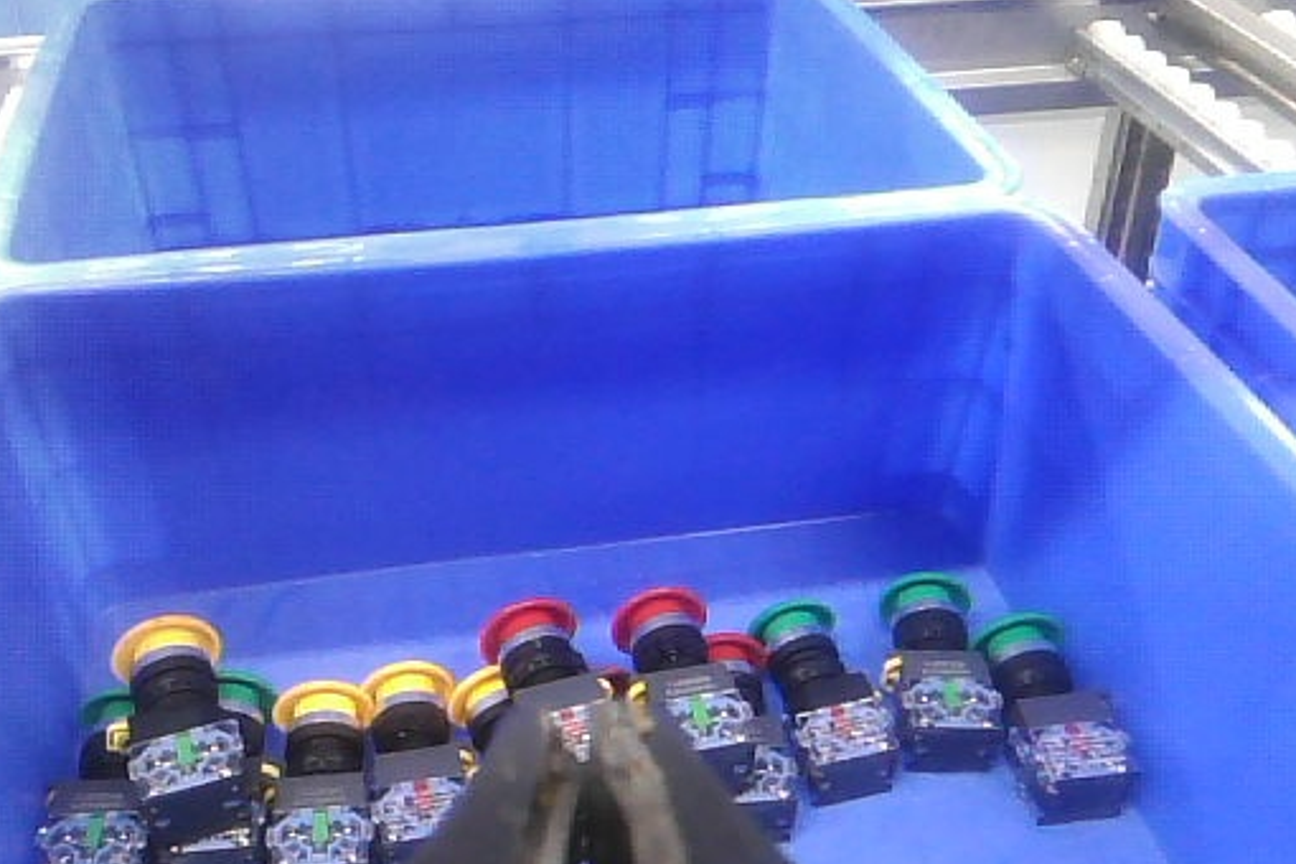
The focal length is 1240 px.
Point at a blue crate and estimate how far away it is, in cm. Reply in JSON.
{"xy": [189, 118], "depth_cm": 73.7}
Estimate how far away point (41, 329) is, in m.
0.46
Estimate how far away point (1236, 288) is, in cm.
46.3
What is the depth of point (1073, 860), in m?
0.45
